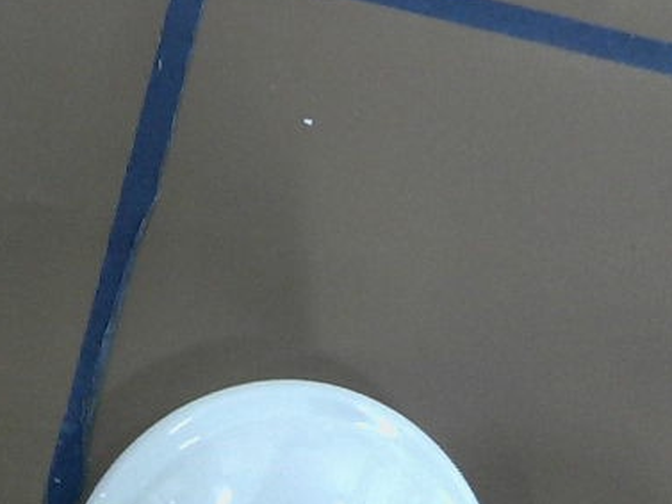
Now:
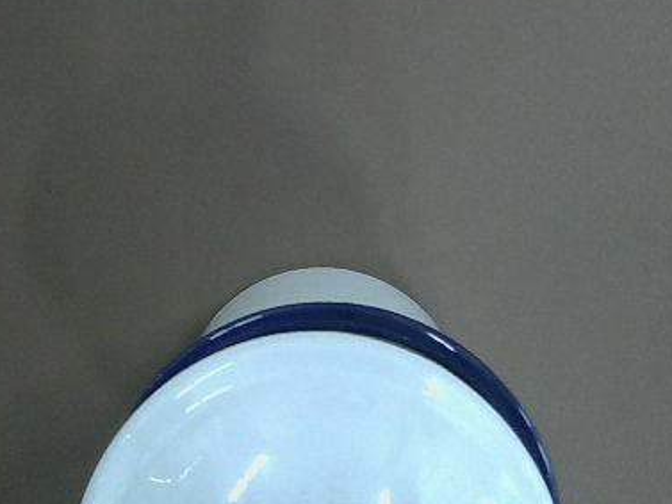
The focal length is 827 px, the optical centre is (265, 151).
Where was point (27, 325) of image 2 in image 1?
out of view
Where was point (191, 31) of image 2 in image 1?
[457, 352]
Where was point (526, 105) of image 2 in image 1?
out of view
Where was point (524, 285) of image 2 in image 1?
out of view
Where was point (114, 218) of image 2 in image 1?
out of view
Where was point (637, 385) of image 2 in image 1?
out of view
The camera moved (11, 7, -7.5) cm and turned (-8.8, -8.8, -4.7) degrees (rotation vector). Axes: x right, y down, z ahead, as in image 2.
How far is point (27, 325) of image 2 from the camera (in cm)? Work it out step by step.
In image 1: out of view, so can't triangulate
Depth ≈ 30.1 cm
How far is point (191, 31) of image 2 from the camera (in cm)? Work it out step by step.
In image 1: (457, 352)
Lens distortion: small
Without the rotation = (457, 352) rotated by (8.8, 8.8, 4.7) degrees = (577, 248)
Parallax in x = 577 − 191 = 386 px
Pixels from centre = 577 − 265 = 312 px
Depth = (focal length × move right − pixels from centre × move ahead) ÷ parallax = (827 × 11 − 312 × (-7.5)) ÷ 386 = (9097 − (-2340)) ÷ 386 = 11437 ÷ 386 = 29.6 cm
